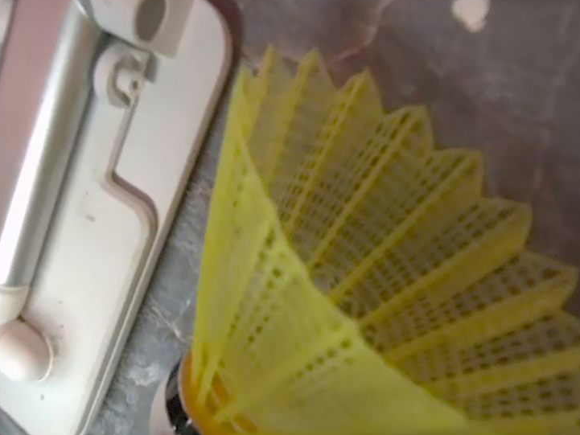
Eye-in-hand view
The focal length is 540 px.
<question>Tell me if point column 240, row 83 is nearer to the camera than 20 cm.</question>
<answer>yes</answer>
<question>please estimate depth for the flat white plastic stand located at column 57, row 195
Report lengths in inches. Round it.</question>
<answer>It's 5 in away.</answer>
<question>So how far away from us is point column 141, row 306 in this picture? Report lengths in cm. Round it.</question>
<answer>About 13 cm from the camera.</answer>
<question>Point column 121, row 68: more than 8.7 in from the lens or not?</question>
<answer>no</answer>
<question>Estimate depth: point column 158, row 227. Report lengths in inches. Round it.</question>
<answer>Approximately 5 in.</answer>
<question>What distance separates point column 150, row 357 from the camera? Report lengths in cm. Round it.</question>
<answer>It's about 13 cm away.</answer>
